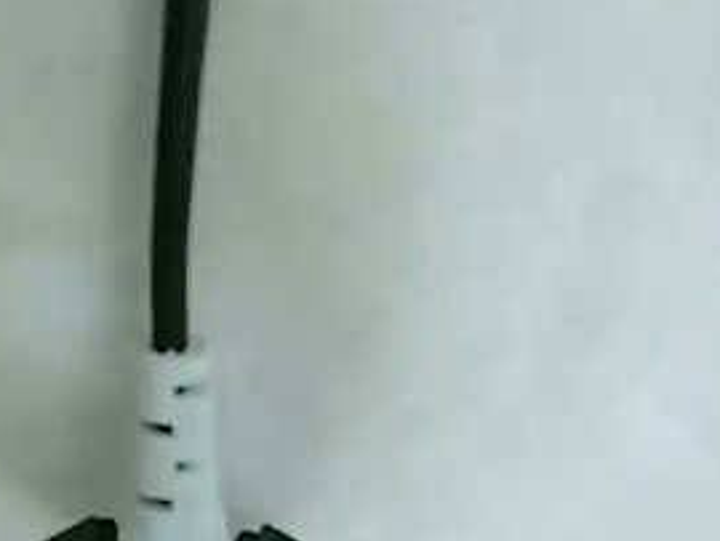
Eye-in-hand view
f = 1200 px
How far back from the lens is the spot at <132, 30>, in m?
Approximately 0.10 meters
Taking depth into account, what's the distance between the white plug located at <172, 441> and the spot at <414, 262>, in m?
Approximately 0.03 meters
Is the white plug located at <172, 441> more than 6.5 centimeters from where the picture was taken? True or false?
True
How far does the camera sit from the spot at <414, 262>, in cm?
Approximately 11 centimeters
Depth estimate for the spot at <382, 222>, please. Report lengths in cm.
Approximately 11 centimeters
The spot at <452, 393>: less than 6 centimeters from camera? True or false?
False
